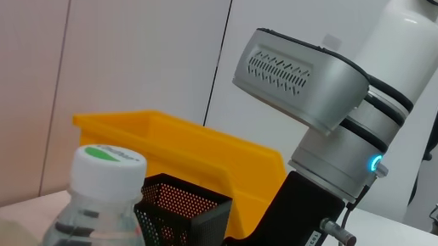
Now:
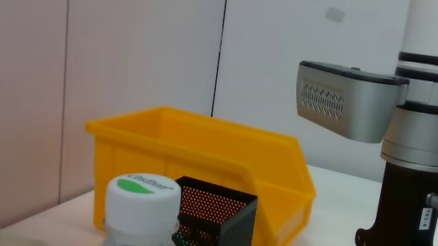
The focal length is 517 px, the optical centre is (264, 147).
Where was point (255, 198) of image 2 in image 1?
[229, 199]
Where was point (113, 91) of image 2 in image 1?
[106, 91]
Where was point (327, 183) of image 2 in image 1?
hidden
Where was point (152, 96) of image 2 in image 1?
[145, 101]
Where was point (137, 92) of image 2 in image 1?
[130, 96]
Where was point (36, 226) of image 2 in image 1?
[13, 213]
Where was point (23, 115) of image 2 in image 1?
[13, 103]
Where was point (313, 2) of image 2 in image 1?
[312, 28]
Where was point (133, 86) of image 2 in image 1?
[127, 89]
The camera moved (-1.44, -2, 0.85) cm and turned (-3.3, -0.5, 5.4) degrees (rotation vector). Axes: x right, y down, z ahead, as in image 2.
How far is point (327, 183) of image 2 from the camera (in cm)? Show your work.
Match in image 1: hidden, so can't triangulate
Depth by eye: about 83.0 cm
